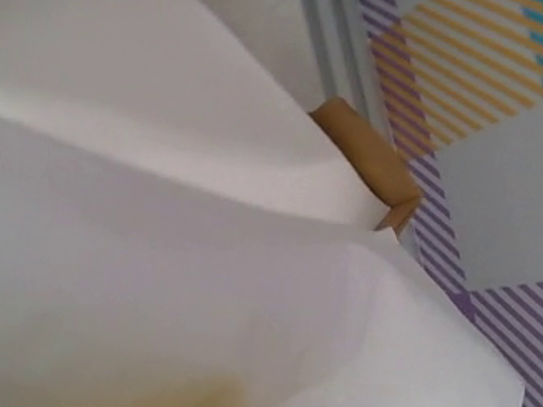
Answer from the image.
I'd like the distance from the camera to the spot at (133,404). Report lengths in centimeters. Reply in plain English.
It's roughly 12.2 cm from the lens.
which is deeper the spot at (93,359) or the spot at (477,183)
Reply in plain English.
I think the spot at (477,183).
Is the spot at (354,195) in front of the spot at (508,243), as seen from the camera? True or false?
true
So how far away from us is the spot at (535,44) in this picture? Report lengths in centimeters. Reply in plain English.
Around 33.4 cm.
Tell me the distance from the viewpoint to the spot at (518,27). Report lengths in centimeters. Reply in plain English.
Its depth is about 34.2 cm.
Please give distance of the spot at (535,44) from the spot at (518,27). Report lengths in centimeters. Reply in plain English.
It comes to 1.4 cm.
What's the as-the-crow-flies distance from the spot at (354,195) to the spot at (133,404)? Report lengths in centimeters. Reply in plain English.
I'd say 20.0 cm.
